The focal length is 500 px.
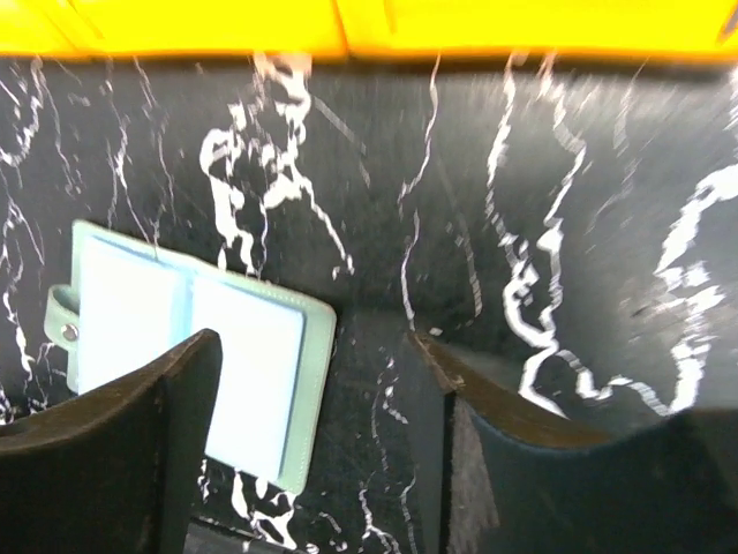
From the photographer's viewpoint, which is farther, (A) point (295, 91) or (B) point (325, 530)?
(B) point (325, 530)

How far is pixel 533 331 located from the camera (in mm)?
198

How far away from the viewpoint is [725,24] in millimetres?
130

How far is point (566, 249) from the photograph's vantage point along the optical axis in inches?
7.39

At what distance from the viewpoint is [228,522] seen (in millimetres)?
276

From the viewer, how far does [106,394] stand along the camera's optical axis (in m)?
0.09

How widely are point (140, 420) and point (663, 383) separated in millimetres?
180

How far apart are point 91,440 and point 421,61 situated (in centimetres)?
17.1

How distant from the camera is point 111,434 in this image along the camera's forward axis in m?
0.07

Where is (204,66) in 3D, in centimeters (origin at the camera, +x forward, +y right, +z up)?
(21.8, -7.3, 9.4)

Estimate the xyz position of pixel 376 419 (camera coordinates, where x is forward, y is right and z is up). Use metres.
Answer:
(0.229, 0.003, -0.065)

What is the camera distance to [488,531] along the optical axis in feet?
0.23

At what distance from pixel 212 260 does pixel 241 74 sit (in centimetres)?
8.6

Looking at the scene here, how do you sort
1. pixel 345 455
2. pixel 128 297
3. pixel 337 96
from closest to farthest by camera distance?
pixel 337 96, pixel 345 455, pixel 128 297

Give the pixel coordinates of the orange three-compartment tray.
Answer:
(306, 23)

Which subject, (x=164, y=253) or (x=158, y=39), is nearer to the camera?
(x=158, y=39)

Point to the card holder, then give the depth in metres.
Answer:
[246, 358], 0.246 metres

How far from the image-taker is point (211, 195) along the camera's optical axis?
23.2 cm

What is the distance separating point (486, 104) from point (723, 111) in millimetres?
73
